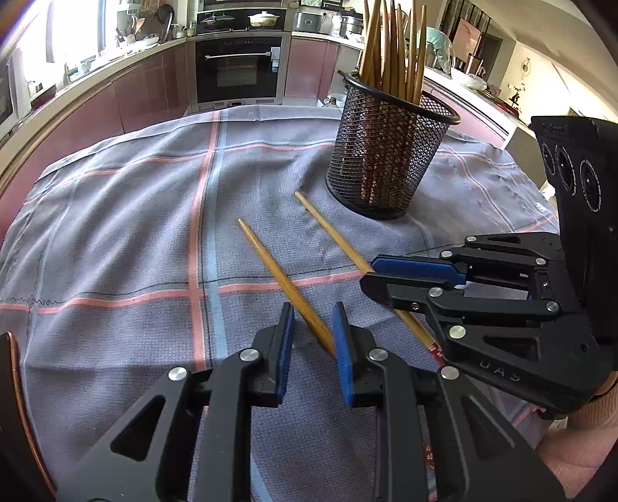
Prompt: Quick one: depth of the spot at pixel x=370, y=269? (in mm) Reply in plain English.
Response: Maybe 152 mm.

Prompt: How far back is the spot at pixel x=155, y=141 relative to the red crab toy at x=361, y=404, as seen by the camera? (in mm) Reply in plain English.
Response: This photo doesn't show any red crab toy.

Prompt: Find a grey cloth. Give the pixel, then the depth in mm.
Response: x=135, y=232, 137 mm

